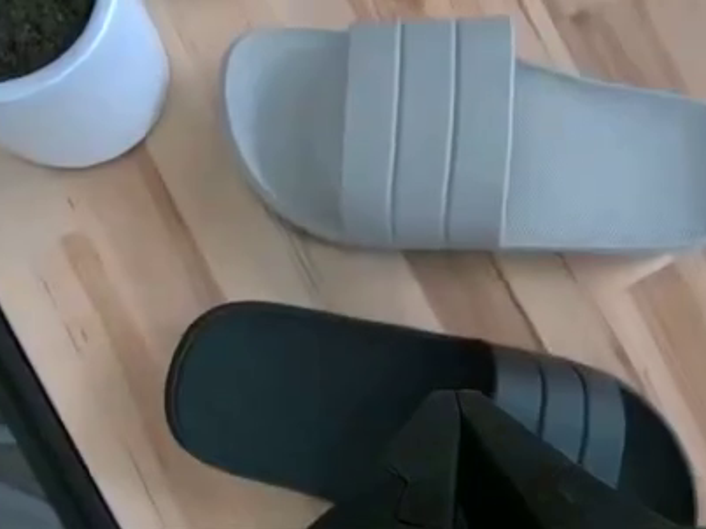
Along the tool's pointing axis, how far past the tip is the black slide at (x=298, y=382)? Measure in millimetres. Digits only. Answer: 135
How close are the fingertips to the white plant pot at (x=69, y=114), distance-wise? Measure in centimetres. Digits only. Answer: 21.2
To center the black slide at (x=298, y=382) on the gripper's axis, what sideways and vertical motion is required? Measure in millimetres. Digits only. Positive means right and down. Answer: -61, 63
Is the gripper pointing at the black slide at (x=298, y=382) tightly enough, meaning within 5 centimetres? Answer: No.
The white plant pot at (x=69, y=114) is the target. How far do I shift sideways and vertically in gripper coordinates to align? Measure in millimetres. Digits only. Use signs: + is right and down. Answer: -147, -52
